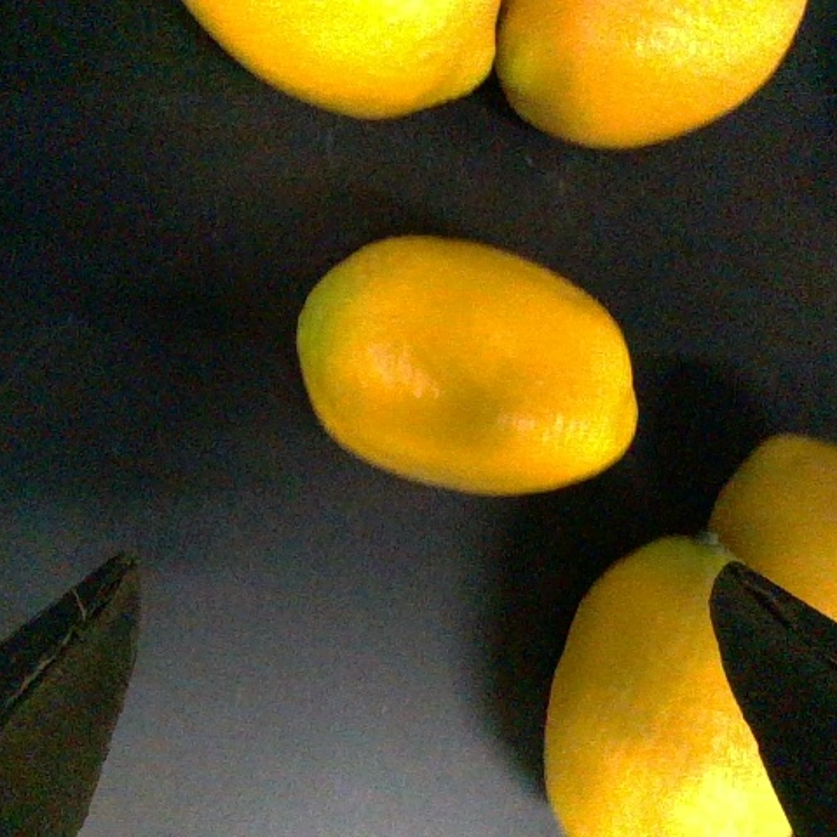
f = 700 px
**After a 0.08 m push forward along its pointing axis, is the end effector still shy of the yellow lemon? Answer yes or no.**
No

**Side of the yellow lemon with respect to the end effector: left or right?**
Right

**Based on the wrist camera, what up or down move of the end effector aligns it with the yellow lemon, in meters?**
Up: 0.01 m

